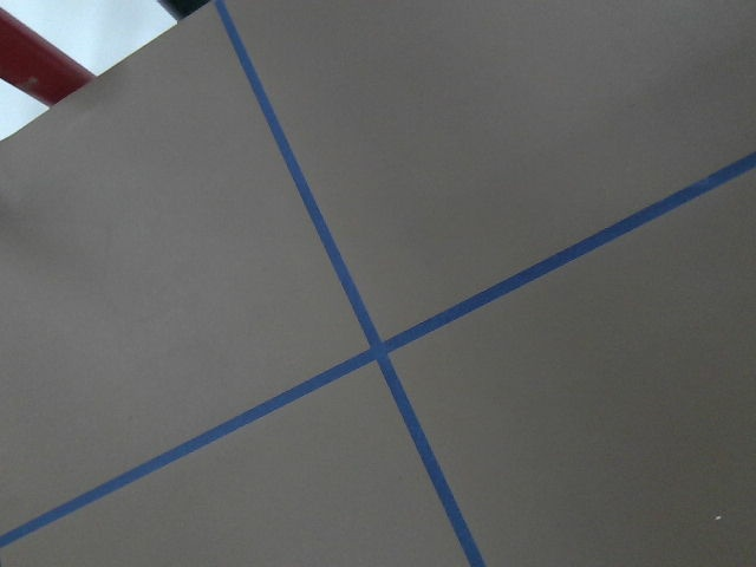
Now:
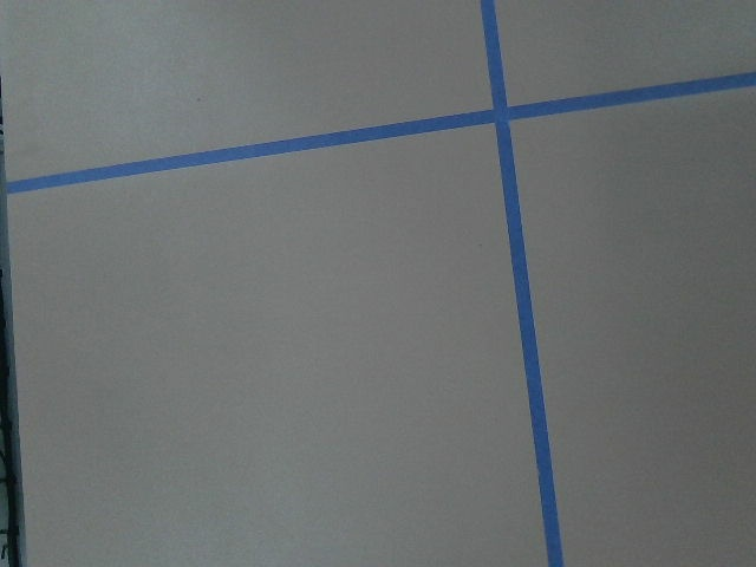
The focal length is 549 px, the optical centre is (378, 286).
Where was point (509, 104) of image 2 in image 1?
[382, 339]
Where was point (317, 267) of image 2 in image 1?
[263, 544]
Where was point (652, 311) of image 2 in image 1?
[578, 497]
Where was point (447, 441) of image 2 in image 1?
out of view
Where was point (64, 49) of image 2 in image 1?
[19, 406]
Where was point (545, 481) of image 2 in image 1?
out of view
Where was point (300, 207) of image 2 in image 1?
[235, 489]
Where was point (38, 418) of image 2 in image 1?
out of view
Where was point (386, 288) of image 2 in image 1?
[329, 547]
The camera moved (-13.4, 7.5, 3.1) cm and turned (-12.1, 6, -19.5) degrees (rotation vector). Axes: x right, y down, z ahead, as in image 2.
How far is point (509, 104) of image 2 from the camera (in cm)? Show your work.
Match in image 1: (382, 339)
Lens distortion: small
Without the rotation = (382, 339) rotated by (12.1, -6, 19.5) degrees = (327, 213)
Disparity in x = 327 - 509 = -182 px
Pixels from centre = 327 - 378 = -51 px
Depth = (focal length × move right - pixels from centre × move ahead) / disparity = (549 × (-13.4) - (-51) × 3.1) / (-182) = (-7356.6 - (-158.1)) / (-182) = -7198.5 / (-182) = 39.6 cm
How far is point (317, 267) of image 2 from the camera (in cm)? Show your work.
Match in image 1: (263, 544)
Lens distortion: small
Without the rotation = (263, 544) rotated by (12.1, -6, 19.5) degrees = (153, 362)
Disparity in x = 153 - 317 = -164 px
Pixels from centre = 153 - 378 = -225 px
Depth = (focal length × move right - pixels from centre × move ahead) / disparity = (549 × (-13.4) - (-225) × 3.1) / (-164) = (-7356.6 - (-697.5)) / (-164) = -6659.1 / (-164) = 40.6 cm
